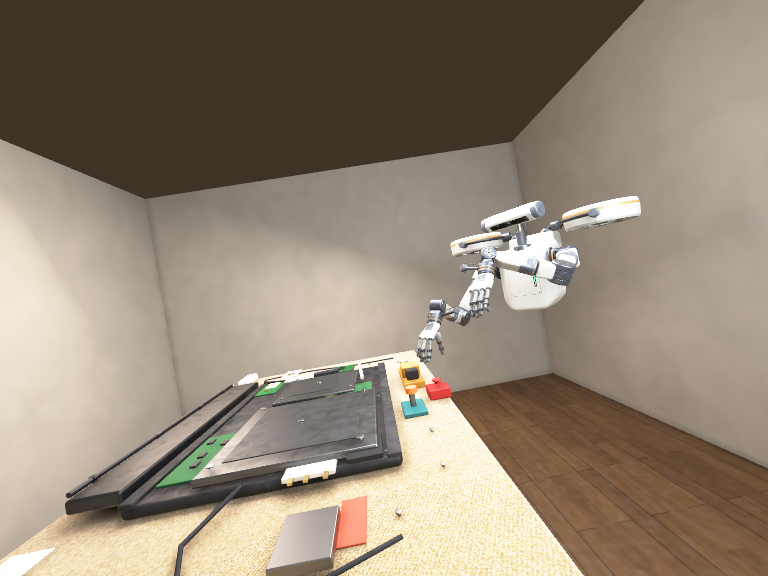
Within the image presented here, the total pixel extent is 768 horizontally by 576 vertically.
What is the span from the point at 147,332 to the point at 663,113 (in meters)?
4.298

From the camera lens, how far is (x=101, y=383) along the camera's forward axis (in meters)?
2.427

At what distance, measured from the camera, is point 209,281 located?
3320 mm

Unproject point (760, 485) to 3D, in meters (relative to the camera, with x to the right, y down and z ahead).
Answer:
(1.792, 0.940, 1.492)

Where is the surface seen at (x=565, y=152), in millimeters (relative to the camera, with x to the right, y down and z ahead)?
(1538, -1149, 2658)

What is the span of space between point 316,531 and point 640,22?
9.476ft

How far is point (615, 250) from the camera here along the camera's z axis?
2311 mm

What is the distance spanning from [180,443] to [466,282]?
9.524 ft

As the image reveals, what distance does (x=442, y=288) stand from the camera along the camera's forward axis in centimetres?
342.5

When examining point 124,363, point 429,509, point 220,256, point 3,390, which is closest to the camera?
point 429,509

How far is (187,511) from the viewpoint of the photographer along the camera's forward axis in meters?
0.815

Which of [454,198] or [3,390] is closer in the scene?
[3,390]

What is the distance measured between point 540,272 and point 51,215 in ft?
10.519

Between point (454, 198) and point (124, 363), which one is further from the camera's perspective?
point (454, 198)

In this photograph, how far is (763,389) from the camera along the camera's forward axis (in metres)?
1.550

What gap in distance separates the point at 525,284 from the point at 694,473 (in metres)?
1.396

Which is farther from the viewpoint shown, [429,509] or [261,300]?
[261,300]

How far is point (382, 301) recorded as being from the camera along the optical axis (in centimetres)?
339.5

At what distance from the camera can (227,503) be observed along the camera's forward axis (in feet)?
2.689

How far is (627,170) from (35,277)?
4003mm

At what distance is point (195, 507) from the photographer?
0.827m

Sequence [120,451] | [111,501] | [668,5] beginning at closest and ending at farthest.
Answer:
[111,501] → [668,5] → [120,451]

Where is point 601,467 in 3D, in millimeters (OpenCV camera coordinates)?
(1255, 1035, 1809)
